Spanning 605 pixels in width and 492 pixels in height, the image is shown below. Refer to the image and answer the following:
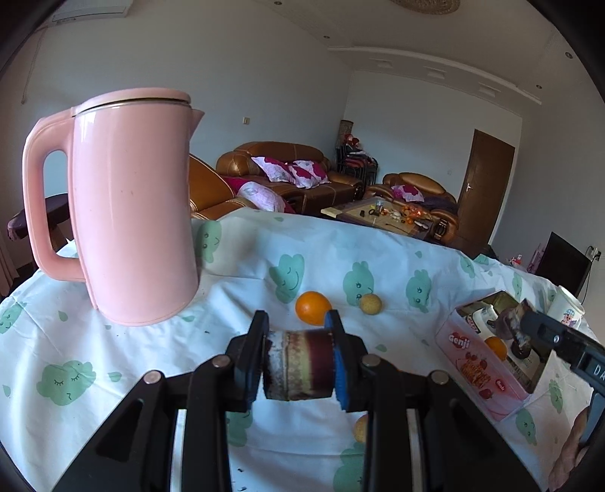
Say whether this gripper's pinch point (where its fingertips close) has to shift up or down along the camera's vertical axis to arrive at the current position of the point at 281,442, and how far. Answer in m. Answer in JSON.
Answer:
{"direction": "down", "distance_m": 0.091}

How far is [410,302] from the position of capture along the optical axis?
0.940 feet

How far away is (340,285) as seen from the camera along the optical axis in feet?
0.95

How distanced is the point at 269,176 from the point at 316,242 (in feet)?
7.01

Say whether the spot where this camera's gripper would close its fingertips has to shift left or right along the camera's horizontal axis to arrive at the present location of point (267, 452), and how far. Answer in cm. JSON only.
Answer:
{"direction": "left", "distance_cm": 1.8}

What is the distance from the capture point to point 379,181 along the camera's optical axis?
413.4 centimetres

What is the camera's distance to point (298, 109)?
2993mm

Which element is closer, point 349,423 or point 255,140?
point 349,423

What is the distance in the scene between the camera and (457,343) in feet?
0.65

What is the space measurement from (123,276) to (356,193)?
3572mm

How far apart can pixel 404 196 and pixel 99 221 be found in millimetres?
3675

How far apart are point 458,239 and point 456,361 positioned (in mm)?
4299

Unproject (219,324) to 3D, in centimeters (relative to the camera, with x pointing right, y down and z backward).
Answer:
(-7.4, 6.3, -21.1)

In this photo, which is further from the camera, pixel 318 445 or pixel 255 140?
pixel 255 140

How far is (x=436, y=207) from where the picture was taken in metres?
3.03

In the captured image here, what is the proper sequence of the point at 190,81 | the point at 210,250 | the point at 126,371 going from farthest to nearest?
the point at 190,81 > the point at 210,250 > the point at 126,371

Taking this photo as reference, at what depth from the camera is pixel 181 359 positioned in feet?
0.55

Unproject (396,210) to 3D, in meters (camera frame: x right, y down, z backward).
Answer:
(0.974, -0.463, -2.056)

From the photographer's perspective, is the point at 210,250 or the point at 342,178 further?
the point at 342,178

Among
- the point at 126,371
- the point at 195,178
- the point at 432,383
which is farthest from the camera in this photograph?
the point at 195,178

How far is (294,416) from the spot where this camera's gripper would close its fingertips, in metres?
0.08

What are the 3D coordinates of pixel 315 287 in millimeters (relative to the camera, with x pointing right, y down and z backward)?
(25, 35, -283)

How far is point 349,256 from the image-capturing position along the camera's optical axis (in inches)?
11.87

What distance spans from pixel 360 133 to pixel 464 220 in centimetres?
263.6

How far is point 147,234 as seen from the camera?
167 mm

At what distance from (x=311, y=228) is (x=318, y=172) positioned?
2.91 meters

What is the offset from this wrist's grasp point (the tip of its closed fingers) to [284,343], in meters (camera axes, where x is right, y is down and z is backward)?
(-0.004, 0.000, 0.039)
